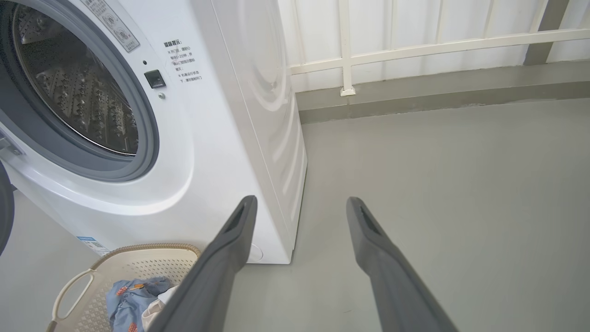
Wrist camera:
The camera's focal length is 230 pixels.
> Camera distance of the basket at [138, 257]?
52 cm
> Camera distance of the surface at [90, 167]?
42 cm
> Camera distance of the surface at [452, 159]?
71 cm
